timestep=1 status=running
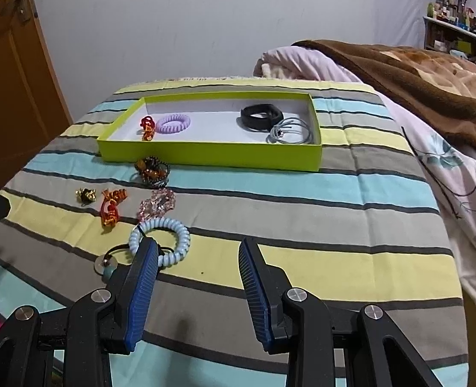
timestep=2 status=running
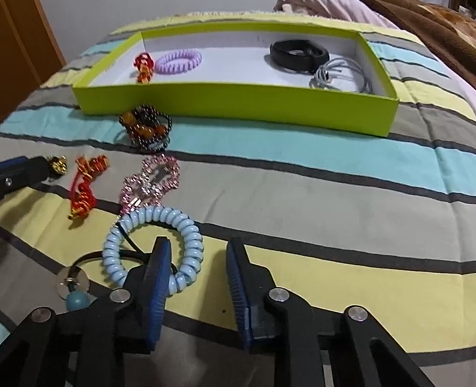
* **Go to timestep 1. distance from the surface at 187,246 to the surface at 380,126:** 320 mm
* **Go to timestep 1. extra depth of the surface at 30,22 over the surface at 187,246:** 413 mm
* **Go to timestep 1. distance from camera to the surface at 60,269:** 195 mm
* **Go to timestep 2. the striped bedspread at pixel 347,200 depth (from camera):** 147 mm
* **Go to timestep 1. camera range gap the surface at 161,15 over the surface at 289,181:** 811 mm
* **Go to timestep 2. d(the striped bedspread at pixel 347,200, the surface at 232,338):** 98 mm
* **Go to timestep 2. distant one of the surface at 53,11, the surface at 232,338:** the surface at 53,11
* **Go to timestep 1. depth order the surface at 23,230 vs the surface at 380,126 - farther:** the surface at 380,126
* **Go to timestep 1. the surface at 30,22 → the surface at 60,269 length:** 1072 mm
